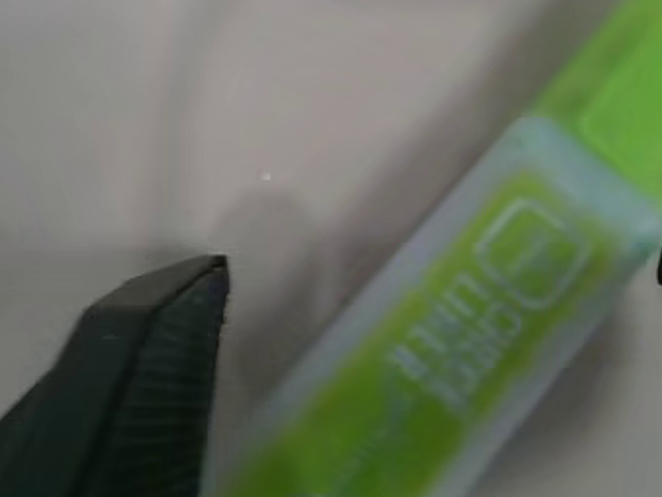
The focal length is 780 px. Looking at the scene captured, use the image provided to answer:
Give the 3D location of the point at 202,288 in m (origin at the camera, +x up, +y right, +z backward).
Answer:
(-0.005, -0.015, -0.091)

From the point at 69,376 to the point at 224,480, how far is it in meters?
0.03

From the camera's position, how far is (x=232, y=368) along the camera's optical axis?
0.11 metres

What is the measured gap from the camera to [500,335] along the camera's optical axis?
9.3 centimetres

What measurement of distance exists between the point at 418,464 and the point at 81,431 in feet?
0.14

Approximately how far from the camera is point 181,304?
8.4 centimetres

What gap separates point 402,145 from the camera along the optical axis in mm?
117

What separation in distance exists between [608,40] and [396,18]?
0.03 metres

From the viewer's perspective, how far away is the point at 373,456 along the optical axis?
0.298 feet

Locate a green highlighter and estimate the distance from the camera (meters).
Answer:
(484,339), 0.093 meters

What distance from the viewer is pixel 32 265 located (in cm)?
11.1

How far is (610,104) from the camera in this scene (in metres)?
0.10

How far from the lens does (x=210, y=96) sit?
0.381ft

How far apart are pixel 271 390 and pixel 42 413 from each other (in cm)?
4.4

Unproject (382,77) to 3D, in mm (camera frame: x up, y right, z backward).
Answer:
(27, 8, -119)
